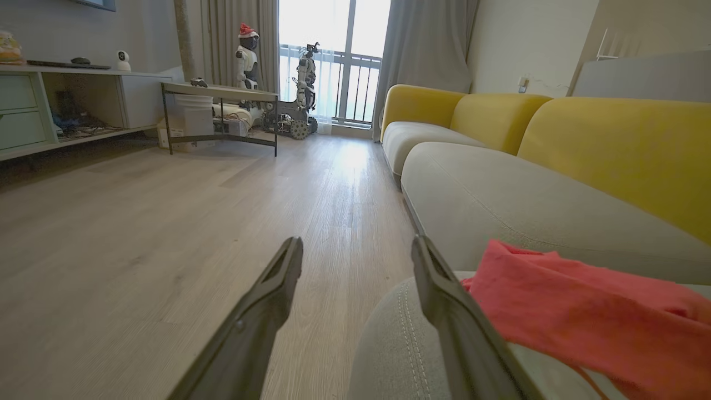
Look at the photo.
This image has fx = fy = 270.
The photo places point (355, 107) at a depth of 3.81 metres.
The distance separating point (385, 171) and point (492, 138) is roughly 0.79 metres.
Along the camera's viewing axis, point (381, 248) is 1.08 metres out.
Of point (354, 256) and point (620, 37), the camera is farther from point (620, 37).
